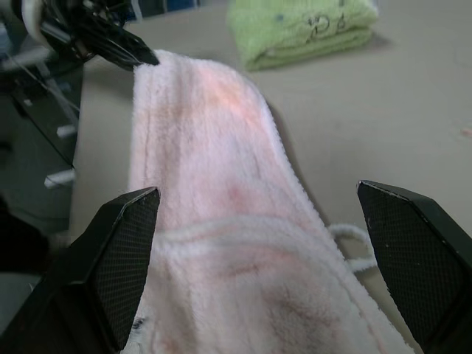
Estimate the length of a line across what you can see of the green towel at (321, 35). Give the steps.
True size ~ 16.7 cm
Edges: (234, 35), (370, 35)
Size in the image = 370 - 234 = 136 px
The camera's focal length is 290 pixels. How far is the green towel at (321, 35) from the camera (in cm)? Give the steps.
Depth = focal length * true size / size in the image = 290 * 16.7 / 136 = 35.6 cm
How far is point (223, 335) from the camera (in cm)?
13.1
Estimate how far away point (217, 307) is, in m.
0.141
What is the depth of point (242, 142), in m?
0.231
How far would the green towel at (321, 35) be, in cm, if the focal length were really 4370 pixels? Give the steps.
Depth = focal length * true size / size in the image = 4370 * 16.7 / 136 = 536.6 cm
